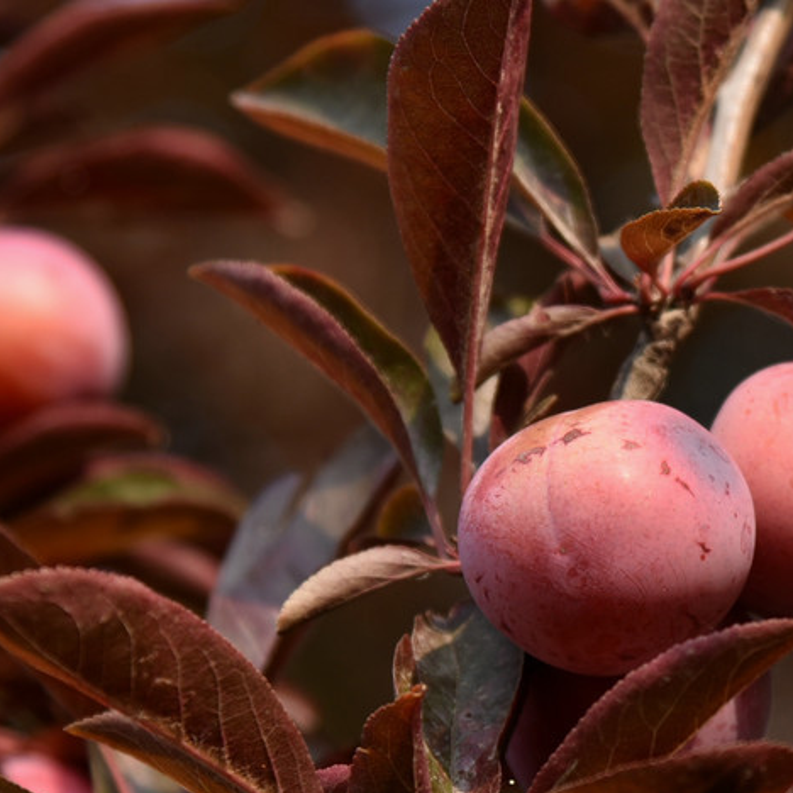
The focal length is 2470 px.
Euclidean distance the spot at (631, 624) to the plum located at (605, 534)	10 millimeters.
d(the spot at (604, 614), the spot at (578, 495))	12 millimeters.
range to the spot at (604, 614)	253 millimeters.
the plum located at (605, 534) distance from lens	249 millimeters.
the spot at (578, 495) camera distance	251 millimeters.
